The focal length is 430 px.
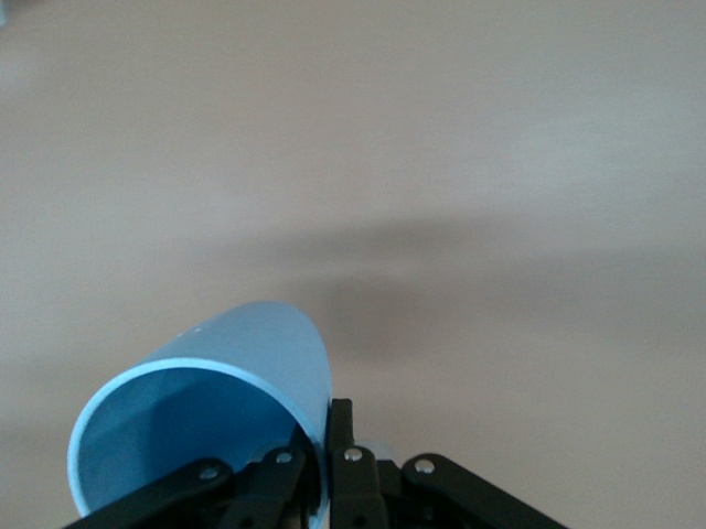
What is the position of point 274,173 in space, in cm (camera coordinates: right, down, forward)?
(-7.9, -9.0, 41.2)

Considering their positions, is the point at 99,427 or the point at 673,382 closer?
the point at 99,427

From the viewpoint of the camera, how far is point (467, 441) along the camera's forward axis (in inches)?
15.65

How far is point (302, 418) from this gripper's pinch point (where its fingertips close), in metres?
0.039

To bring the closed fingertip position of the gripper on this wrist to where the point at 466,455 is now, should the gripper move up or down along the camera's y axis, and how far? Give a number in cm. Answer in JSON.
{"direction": "down", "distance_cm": 11.9}

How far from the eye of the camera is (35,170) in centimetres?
49.9

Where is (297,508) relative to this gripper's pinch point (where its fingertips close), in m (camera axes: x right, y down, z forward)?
(-0.004, 0.002, -0.056)

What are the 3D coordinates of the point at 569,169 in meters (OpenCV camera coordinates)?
(0.170, -0.077, 0.338)

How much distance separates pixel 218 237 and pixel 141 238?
10.0 cm

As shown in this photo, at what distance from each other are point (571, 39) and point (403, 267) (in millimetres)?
224

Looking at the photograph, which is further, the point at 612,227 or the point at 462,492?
the point at 612,227

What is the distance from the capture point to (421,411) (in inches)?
15.99

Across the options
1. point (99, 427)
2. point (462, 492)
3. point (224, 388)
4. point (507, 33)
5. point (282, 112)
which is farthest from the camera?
point (282, 112)

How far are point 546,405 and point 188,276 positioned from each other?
37.6 centimetres

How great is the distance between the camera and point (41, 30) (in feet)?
1.525

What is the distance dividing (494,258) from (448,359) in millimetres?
102

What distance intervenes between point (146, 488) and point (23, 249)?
21.97 inches

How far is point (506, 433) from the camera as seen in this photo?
15.18 inches

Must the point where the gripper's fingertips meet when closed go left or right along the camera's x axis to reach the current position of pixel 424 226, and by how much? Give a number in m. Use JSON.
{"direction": "right", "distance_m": 0.071}

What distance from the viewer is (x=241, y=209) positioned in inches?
16.89

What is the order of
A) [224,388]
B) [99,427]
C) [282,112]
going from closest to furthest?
[99,427] → [224,388] → [282,112]

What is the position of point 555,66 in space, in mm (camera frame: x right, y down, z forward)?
(155, -156, 329)

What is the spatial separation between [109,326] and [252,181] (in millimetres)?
259

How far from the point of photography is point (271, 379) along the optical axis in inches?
5.09

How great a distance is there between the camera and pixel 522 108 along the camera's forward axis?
1.120 feet

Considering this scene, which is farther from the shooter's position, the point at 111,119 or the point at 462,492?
the point at 111,119

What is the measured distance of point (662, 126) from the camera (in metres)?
0.316
